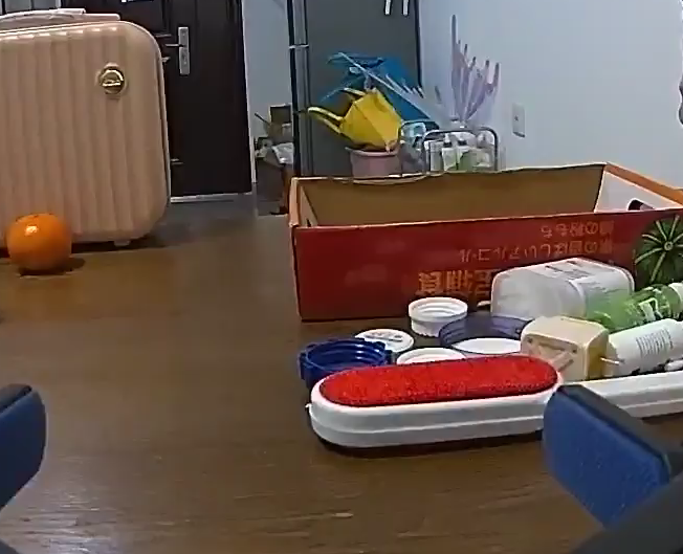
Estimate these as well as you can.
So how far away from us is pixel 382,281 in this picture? 22 inches
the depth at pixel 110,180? 30 inches
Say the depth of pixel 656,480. 4 inches
